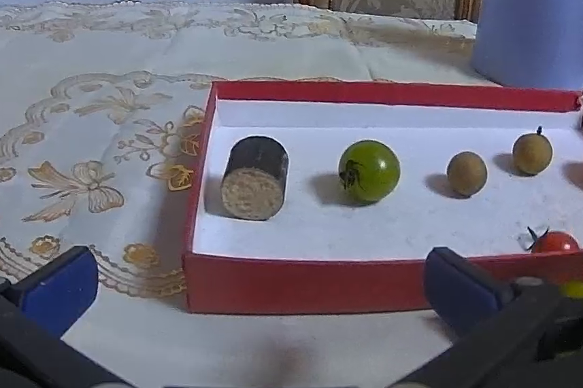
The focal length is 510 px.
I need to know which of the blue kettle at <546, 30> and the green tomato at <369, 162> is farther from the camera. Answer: the blue kettle
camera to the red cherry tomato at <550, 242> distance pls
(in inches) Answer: 8.4 in
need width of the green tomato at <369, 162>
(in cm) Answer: 3.5 cm
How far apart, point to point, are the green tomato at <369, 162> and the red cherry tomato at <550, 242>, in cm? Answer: 10.8 cm
